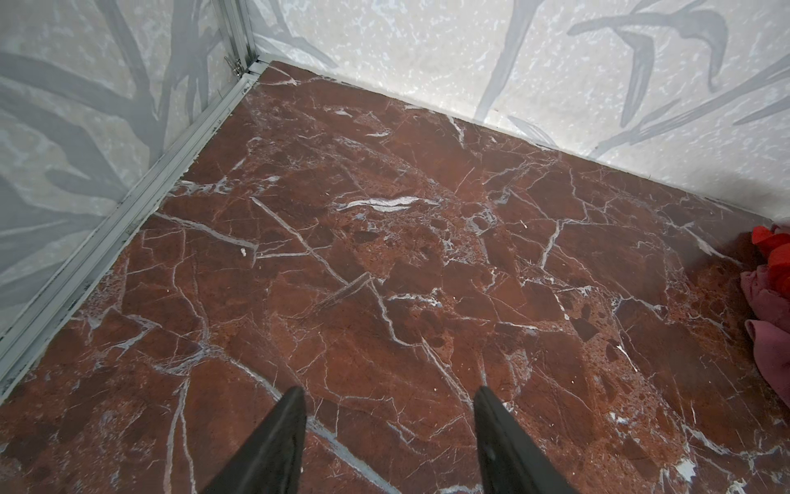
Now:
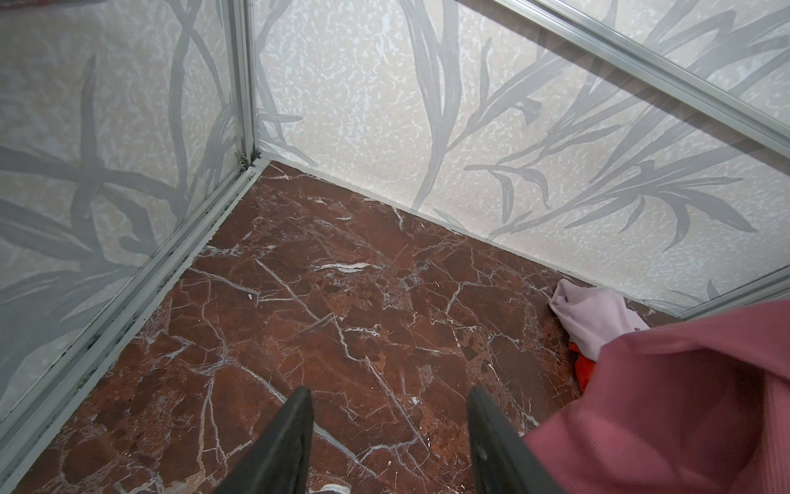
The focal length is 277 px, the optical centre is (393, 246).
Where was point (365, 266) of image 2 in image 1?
[413, 201]
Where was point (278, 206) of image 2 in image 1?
[283, 121]
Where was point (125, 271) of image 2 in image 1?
[76, 222]
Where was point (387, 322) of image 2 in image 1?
[451, 284]
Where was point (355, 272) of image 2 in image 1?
[398, 211]
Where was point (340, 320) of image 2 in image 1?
[379, 283]
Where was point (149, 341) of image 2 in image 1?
[93, 324]
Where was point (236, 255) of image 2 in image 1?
[223, 192]
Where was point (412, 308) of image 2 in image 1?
[489, 262]
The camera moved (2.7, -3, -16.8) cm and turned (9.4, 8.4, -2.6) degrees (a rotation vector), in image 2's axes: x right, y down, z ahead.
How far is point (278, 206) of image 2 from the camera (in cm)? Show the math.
Match in image 1: (283, 121)
Lens distortion: small, but non-square pixels can throw off triangulation
Depth by eye ≈ 52.6 cm
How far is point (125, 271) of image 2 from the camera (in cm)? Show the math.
Match in image 1: (76, 222)
Lens distortion: small
With the camera's turn undone = (76, 222) rotated by (-9.4, -8.4, 2.6) degrees = (-34, 249)
Shift in x = -34 - 125 = -159 px
Pixels from centre = -34 - 393 = -427 px
Depth = (focal length · move right - pixels from centre · move ahead) / shift = (277 · 2.7 - (-427) · (-16.8)) / (-159) = (747.9 - 7173.6) / (-159) = -6425.7 / (-159) = 40.4 cm
